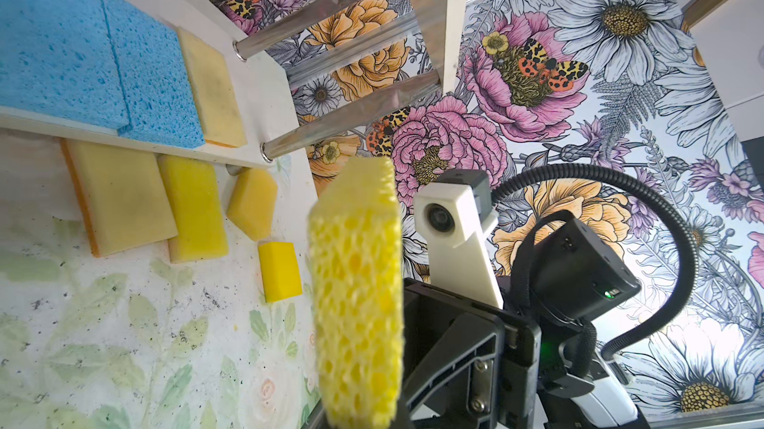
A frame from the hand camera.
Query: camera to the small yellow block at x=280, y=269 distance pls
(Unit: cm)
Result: ~47.5 cm
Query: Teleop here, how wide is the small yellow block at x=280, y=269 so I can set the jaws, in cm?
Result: ~6.2 cm
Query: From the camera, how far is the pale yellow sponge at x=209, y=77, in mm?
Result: ~343 mm
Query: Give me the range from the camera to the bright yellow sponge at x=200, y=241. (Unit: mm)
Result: ~347 mm
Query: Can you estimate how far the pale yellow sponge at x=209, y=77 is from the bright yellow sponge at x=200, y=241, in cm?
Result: ~17.7 cm
